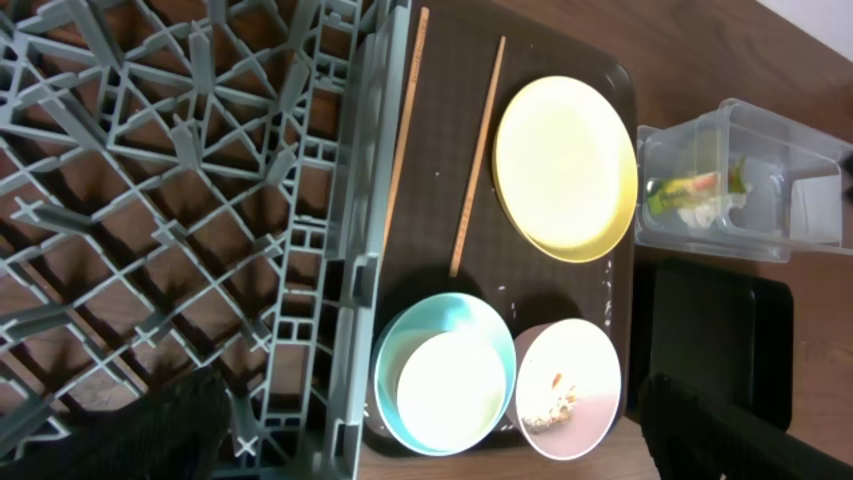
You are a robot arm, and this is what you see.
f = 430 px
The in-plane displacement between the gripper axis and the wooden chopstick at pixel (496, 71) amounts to 0.063 m right and 0.036 m up.
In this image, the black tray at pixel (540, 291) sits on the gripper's right.
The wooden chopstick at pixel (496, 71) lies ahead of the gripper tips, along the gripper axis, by 0.372 m.
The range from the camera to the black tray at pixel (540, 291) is 0.423 m.
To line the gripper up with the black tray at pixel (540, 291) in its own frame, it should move 0.108 m right and 0.158 m down.
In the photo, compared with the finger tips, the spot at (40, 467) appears lower.
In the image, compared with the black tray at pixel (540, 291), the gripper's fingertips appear lower.
